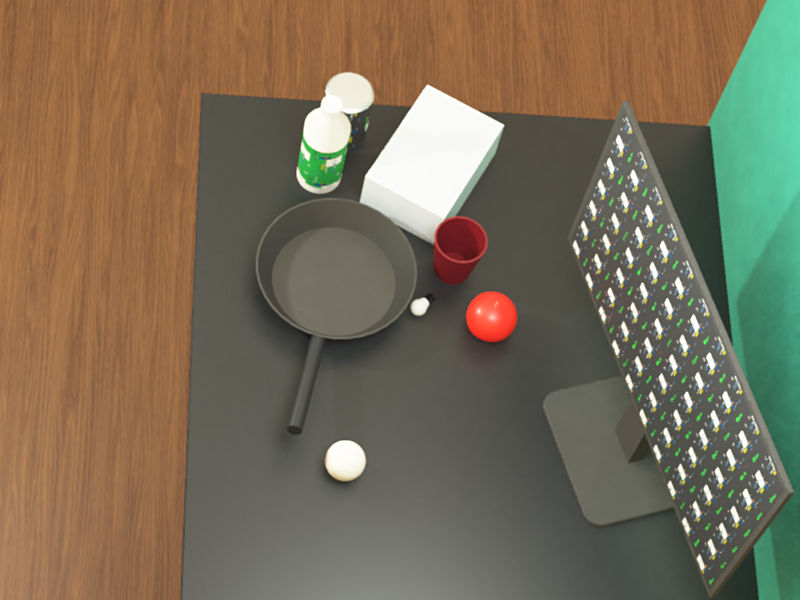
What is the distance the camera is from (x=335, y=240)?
3.093 m

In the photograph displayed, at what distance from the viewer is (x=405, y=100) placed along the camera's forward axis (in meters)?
4.122

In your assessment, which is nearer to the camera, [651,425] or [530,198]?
[651,425]

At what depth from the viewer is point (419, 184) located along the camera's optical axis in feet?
10.062

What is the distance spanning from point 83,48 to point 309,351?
1364 millimetres

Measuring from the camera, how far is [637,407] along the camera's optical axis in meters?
2.860

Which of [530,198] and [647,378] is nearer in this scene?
[647,378]

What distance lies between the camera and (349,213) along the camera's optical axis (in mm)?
3091

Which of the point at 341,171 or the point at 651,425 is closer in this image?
the point at 651,425

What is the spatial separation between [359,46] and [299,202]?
1114 millimetres

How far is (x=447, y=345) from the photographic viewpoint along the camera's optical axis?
3.037m

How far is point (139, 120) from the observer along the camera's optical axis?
4014 millimetres

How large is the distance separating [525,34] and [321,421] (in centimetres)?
152.9

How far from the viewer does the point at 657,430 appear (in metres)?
2.805

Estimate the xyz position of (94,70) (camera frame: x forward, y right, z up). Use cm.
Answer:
(405.6, -60.7, 45.6)

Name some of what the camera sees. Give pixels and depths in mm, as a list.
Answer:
- monitor (662, 378): 2748 mm
- ball (345, 460): 2865 mm

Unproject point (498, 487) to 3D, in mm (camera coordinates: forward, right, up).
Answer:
(2936, 142, -269)

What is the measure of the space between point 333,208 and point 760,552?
810 mm
